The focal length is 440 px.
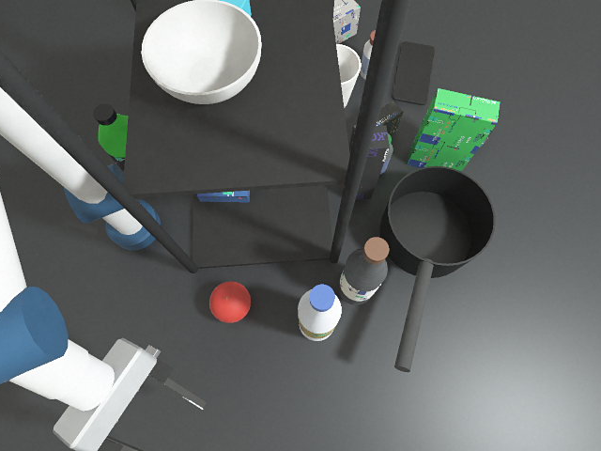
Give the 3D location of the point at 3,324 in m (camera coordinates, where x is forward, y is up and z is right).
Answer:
(0.341, -0.077, -0.232)

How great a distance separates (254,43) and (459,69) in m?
0.575

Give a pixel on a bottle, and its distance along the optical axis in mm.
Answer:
(363, 272), 581 mm

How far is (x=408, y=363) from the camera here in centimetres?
58.9

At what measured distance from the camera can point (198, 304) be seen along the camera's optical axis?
29.17 inches

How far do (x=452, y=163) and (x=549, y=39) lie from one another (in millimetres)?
411

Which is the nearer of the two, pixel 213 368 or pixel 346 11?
pixel 213 368

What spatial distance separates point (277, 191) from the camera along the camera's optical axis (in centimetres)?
80.1

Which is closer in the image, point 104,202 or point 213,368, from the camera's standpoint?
point 104,202

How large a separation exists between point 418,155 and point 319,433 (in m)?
0.497

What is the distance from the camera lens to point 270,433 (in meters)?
0.672

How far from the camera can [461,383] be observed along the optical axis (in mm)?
695

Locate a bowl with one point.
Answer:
(202, 51)

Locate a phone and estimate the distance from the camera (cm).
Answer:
(413, 73), 89.0 cm

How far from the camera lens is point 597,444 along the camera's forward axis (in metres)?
0.663

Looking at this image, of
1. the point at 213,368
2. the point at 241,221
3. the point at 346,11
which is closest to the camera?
the point at 213,368

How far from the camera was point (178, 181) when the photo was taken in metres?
0.468

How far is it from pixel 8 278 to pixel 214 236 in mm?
428

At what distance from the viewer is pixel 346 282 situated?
0.638m

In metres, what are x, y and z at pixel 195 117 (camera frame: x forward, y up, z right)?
(0.495, 0.122, -0.119)
